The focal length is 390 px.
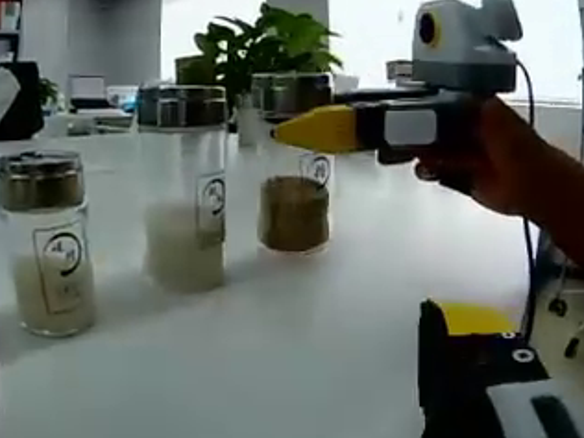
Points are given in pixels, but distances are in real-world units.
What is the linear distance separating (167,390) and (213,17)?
3832 mm

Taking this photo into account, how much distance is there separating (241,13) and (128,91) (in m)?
1.32

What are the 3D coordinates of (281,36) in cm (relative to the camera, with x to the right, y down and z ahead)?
(-1.4, -45.1, 89.2)

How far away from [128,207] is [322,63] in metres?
0.72

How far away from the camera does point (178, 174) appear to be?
210mm

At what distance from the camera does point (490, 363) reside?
8.5 centimetres

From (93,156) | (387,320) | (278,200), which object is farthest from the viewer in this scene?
(93,156)

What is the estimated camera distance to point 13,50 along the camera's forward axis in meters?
3.62

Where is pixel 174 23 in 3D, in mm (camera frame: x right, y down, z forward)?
(-1248, -2138, 3728)

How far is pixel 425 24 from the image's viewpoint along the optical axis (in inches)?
9.65

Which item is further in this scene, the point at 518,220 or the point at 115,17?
the point at 115,17

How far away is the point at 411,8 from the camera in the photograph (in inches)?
84.49

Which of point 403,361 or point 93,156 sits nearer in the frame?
point 403,361

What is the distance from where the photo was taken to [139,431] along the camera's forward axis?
12.1cm

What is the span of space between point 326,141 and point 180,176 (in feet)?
0.28

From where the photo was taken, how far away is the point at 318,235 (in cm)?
28.3

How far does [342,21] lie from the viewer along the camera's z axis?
97.54 inches

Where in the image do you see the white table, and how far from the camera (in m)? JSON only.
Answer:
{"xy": [217, 381], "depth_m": 0.157}
